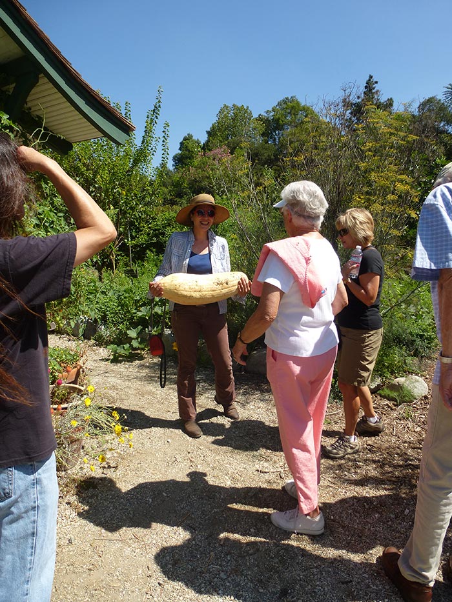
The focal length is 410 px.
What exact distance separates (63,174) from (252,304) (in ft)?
13.8

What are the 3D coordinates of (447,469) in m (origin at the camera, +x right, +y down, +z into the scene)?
(0.99, 0.75, 1.85)

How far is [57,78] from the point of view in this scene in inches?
148

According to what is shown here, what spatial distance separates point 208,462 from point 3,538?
225 cm

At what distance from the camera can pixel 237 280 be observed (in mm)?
3254

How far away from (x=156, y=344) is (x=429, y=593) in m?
2.64

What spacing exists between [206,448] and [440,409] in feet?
7.44

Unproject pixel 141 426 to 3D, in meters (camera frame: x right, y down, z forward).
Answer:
(-0.81, 1.21, 4.00)

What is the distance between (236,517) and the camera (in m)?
2.77

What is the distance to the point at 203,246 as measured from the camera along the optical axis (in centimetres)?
385

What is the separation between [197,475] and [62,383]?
1357 millimetres

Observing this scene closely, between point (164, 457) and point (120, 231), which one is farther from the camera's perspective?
point (120, 231)

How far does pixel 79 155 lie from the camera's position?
981cm

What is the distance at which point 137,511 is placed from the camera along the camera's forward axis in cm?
282

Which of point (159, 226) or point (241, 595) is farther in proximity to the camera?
point (159, 226)

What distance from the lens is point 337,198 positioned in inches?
211

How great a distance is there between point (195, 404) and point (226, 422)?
0.41 meters

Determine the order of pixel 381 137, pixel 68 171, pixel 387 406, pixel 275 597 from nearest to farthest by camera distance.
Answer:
pixel 275 597, pixel 387 406, pixel 381 137, pixel 68 171

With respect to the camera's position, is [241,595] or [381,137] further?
[381,137]

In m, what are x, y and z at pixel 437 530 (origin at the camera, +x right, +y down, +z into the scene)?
(0.97, 1.06, 1.91)

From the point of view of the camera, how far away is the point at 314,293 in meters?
2.30

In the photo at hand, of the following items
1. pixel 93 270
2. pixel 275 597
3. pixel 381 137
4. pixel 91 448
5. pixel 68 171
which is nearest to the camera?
pixel 275 597

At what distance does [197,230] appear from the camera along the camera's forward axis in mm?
3824
